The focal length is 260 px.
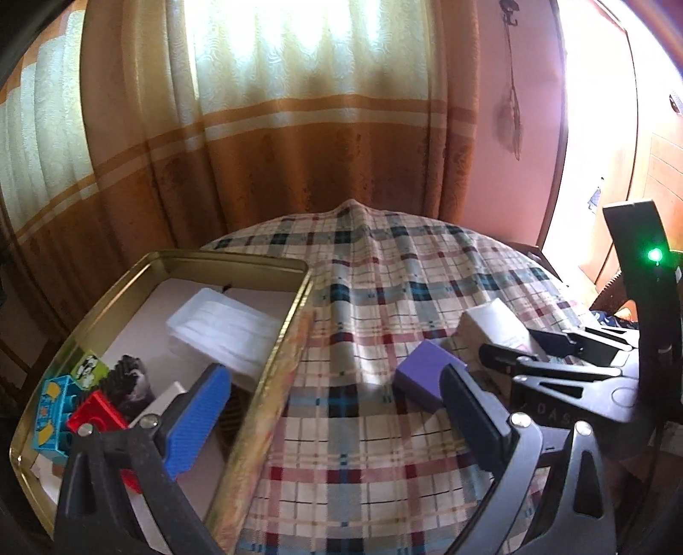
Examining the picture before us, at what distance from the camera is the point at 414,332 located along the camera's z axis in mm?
211

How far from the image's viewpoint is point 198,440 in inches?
2.90

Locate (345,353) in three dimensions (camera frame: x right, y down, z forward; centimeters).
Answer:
(0.9, 4.7, 19.6)

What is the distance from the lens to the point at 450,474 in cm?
12.0

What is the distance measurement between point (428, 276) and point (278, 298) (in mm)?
155

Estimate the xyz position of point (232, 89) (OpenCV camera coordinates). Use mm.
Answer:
(-227, -456, 423)

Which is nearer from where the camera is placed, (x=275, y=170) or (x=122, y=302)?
(x=122, y=302)

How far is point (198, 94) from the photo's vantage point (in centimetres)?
39.5

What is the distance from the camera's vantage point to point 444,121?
0.435 meters

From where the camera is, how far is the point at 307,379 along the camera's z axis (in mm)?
185

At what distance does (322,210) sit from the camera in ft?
2.013

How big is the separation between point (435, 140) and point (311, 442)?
58.4 centimetres

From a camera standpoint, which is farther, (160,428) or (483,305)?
(483,305)

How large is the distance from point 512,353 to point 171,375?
25.1 centimetres

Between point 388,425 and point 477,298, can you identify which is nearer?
point 388,425

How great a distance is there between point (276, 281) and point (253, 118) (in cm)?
46.3

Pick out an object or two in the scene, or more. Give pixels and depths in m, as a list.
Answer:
- gold rectangular tin (273,363): 0.139 m

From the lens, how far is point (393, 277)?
0.872 feet
